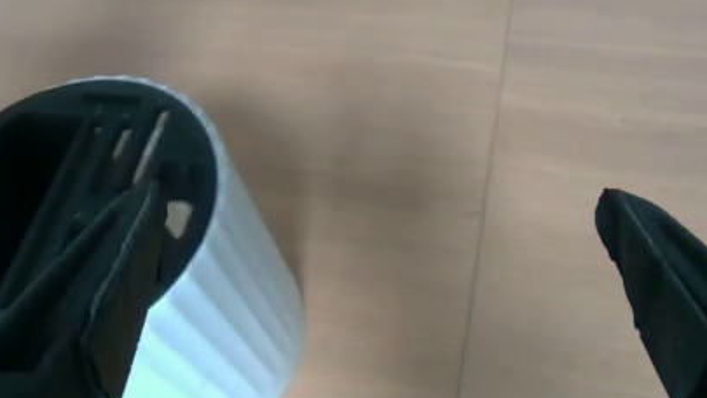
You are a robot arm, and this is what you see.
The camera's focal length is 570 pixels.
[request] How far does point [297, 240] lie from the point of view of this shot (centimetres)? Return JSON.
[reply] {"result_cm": 48.2}
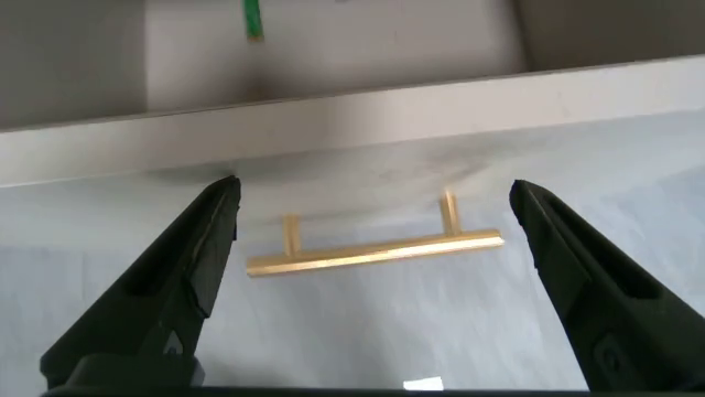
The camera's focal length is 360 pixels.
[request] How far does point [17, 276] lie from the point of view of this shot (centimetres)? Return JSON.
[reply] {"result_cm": 64.4}
